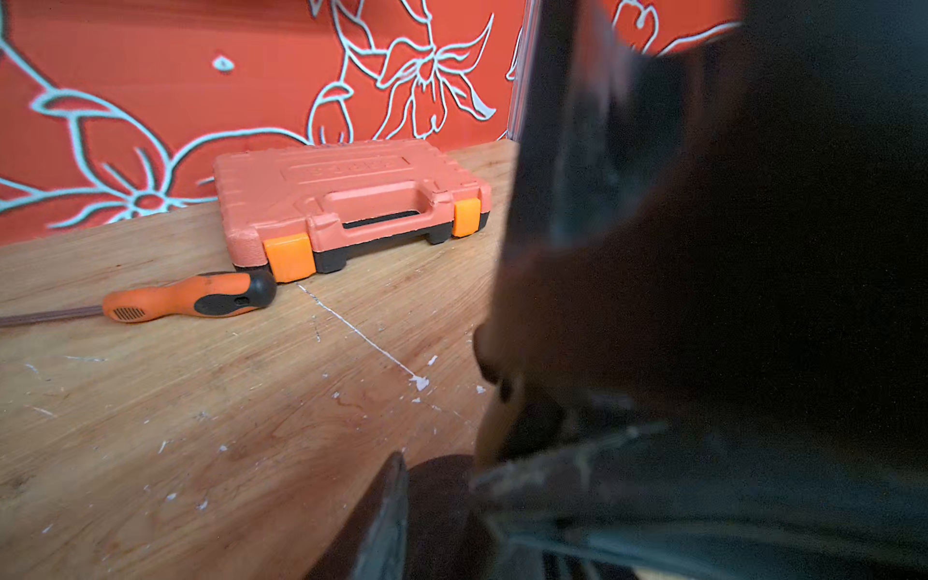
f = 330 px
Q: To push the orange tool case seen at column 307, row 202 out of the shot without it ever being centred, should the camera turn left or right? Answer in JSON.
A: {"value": "right"}
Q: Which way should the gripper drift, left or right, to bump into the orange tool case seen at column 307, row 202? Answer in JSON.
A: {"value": "left"}
